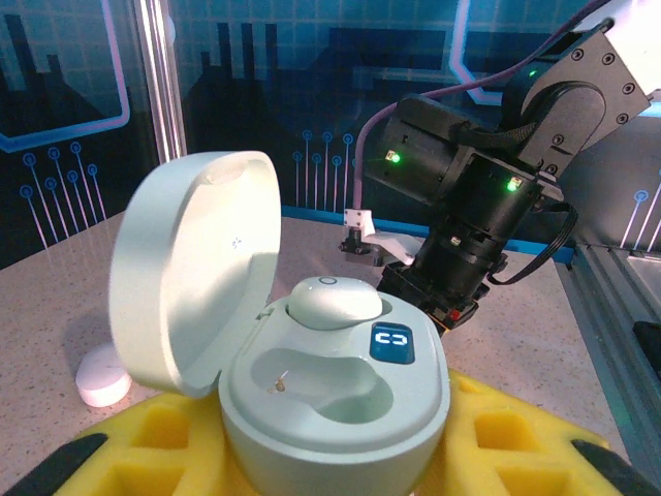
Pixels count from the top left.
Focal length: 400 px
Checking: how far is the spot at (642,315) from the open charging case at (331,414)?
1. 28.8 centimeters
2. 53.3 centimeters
2. 53.3 centimeters
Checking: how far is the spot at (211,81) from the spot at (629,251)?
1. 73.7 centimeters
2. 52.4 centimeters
1. 73.7 centimeters
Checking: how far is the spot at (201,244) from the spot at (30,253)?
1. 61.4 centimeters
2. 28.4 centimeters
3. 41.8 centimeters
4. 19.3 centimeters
1. 61.4 centimeters
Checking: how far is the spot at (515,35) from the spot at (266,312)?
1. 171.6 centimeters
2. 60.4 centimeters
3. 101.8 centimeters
2. 60.4 centimeters
